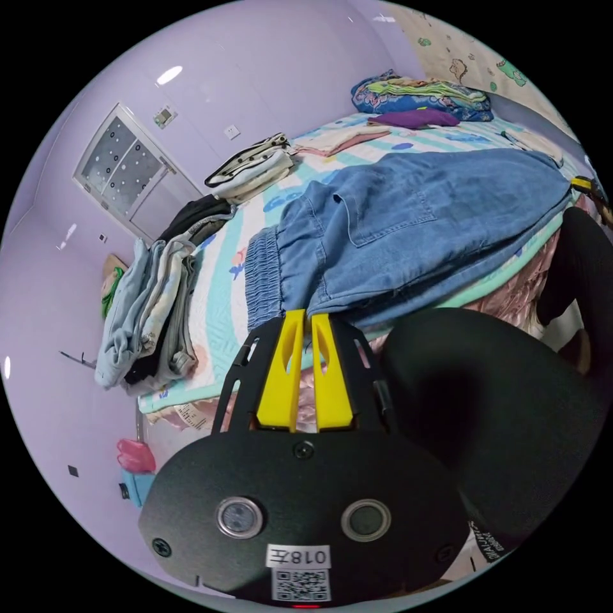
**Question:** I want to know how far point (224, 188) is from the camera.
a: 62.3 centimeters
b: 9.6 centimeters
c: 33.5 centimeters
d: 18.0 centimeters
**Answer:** a

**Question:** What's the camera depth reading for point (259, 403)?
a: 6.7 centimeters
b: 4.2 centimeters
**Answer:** a

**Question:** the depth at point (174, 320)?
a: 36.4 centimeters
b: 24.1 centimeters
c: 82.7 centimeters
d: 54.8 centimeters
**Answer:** a

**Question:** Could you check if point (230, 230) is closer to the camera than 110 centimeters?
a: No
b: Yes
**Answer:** b

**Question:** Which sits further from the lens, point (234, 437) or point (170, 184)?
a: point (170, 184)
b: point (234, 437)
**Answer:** a

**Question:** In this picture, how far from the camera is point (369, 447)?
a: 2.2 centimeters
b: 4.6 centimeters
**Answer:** b

